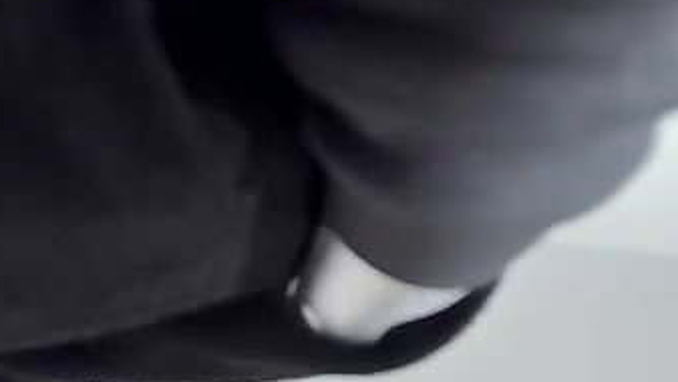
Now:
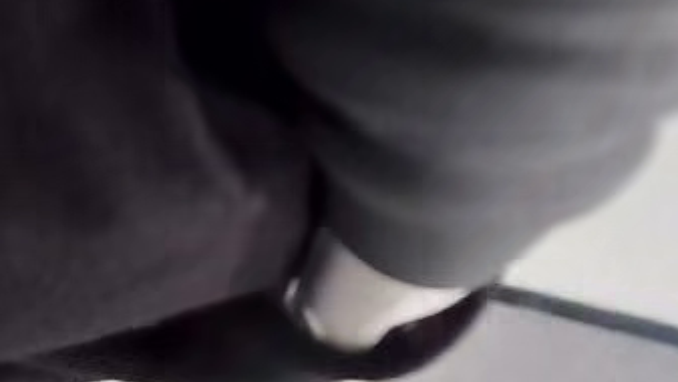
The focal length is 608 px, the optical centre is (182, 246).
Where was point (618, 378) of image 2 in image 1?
out of view
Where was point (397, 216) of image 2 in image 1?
on the gripper
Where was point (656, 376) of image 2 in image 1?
out of view
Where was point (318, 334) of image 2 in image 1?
on the gripper
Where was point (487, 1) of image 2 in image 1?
on the gripper
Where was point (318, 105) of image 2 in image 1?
on the gripper
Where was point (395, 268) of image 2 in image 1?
on the gripper
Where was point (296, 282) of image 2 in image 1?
on the gripper
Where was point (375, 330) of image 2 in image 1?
on the gripper
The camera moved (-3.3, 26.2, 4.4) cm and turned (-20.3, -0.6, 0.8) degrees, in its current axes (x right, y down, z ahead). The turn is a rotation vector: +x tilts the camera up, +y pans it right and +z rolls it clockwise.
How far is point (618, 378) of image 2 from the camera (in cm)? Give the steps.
Match in image 1: out of view, so can't triangulate
Depth by eye: about 161.7 cm
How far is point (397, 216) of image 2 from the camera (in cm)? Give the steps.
Match in image 1: it moves with the camera, so can't triangulate
Depth by eye: about 6.1 cm
